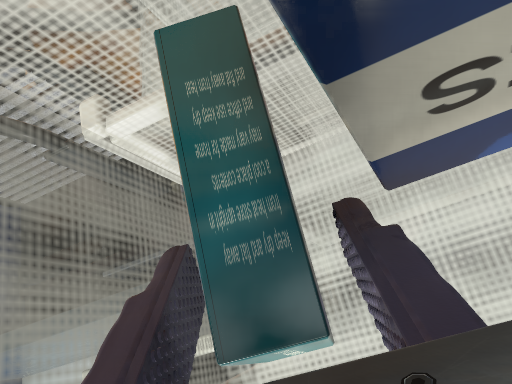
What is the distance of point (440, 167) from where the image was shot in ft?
0.411

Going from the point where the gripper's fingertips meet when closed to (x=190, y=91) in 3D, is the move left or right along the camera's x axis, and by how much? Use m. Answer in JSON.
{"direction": "left", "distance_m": 0.025}

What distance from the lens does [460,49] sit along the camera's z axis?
0.242 feet

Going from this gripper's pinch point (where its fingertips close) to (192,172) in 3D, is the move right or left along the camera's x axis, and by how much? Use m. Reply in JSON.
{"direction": "left", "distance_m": 0.023}

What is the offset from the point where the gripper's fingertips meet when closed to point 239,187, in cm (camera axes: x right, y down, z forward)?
(-0.9, -2.4, -5.1)

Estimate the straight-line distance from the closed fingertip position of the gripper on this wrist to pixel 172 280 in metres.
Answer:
0.046

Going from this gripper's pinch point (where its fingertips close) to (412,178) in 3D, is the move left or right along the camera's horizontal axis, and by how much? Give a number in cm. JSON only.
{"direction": "right", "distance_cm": 3.8}

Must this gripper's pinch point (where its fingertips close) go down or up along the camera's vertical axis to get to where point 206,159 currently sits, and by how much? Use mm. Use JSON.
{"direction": "up", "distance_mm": 33}

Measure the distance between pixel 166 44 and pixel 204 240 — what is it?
2.71 inches

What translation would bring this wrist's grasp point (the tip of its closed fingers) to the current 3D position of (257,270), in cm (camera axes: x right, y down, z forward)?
(-0.4, -0.2, -6.0)

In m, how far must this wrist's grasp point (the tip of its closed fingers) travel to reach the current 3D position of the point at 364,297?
0.050

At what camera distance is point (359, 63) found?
0.071 meters

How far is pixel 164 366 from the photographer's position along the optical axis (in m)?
0.121

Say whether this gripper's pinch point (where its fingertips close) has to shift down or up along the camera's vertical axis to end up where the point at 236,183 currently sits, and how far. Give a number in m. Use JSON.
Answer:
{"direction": "up", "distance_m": 0.025}

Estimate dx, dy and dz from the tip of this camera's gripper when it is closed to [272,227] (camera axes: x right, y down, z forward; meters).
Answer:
(0.000, -0.013, -0.056)

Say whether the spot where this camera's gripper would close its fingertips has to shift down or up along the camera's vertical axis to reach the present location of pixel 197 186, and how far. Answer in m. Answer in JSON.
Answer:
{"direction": "up", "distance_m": 0.025}

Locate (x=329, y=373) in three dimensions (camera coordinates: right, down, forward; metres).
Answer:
(0.011, 0.027, 0.070)

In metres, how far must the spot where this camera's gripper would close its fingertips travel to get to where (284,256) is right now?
0.060

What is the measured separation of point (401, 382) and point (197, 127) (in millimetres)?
98
